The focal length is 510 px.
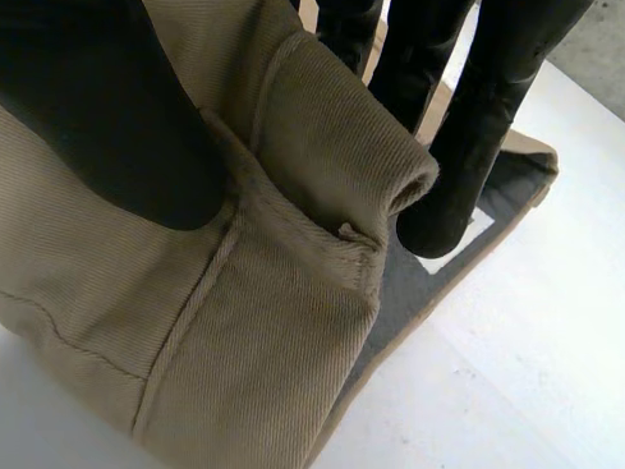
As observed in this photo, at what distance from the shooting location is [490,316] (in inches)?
9.21

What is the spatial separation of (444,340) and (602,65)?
0.548m

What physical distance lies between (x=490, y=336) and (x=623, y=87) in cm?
52.4

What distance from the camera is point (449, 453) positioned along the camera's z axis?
0.596 feet

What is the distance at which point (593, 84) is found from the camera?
0.625 metres

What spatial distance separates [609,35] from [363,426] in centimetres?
60.7

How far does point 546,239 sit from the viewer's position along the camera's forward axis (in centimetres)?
30.3

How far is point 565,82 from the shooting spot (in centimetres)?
61.3

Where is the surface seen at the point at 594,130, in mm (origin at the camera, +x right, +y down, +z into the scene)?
(286, -105, 532)

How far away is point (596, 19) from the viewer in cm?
59.9

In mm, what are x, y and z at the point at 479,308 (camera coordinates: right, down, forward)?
(76, 34, 234)

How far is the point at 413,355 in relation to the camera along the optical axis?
7.85 inches

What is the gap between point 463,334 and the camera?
219 millimetres

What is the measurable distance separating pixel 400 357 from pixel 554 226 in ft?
0.577

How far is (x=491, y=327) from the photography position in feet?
0.752

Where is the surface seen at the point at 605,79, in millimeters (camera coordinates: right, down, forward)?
(343, -182, 617)

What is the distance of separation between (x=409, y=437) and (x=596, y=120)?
0.510 m
